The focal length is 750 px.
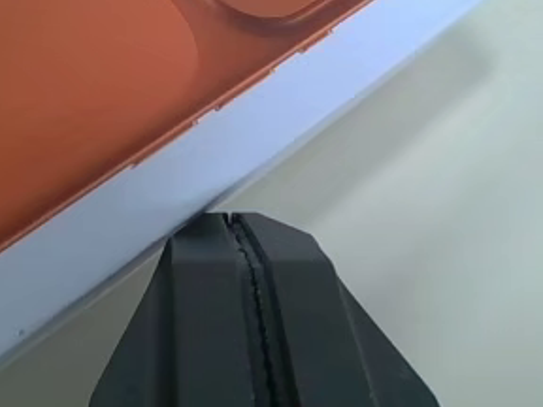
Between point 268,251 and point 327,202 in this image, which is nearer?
point 268,251

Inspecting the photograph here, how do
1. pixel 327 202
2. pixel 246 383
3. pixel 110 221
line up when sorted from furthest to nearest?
pixel 327 202 > pixel 110 221 > pixel 246 383

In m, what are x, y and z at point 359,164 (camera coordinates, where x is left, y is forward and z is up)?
(-0.017, 0.148, 0.008)

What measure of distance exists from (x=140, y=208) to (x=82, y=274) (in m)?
0.011

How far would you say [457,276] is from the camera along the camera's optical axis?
0.146m

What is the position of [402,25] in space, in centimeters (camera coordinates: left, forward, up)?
(-1.9, 11.1, 2.6)

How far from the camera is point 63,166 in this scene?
0.088m

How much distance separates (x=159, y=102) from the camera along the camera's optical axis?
0.094 metres

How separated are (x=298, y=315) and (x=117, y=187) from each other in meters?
0.030

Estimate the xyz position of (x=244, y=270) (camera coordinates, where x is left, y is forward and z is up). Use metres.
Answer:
(0.003, 0.083, -0.007)

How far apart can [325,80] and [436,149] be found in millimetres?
58

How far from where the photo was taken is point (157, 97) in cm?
9.4

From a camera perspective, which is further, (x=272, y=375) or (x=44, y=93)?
(x=44, y=93)

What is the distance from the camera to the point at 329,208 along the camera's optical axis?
0.141 meters

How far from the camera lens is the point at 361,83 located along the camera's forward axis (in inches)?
4.19

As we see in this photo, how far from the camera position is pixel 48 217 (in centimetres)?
8.6

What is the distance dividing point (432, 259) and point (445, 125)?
0.100 feet

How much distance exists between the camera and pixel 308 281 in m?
0.078

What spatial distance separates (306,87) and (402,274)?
0.052 metres

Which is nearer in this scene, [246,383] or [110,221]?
[246,383]

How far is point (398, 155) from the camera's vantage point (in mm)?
152

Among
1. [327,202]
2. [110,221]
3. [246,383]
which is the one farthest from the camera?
[327,202]
